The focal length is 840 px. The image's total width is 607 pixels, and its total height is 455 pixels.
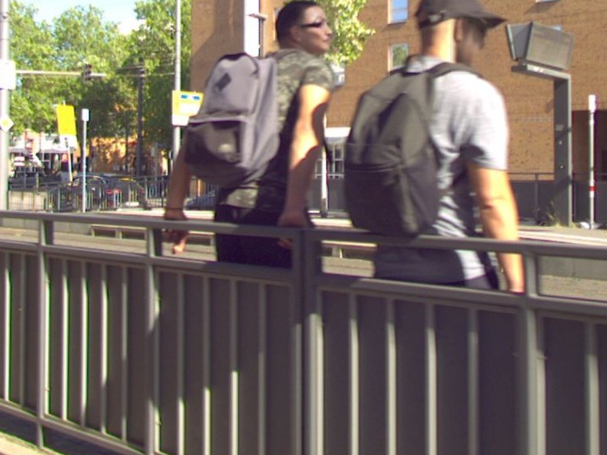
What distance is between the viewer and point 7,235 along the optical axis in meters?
19.7

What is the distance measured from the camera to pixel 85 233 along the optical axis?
18.8 metres

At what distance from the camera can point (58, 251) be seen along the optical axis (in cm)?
1555

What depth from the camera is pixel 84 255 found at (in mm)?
15109

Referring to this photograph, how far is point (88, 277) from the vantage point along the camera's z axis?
11469 mm

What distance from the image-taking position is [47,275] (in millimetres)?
11628

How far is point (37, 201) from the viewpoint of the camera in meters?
26.6

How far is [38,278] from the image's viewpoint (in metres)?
11.2

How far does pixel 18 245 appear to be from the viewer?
16.9 metres
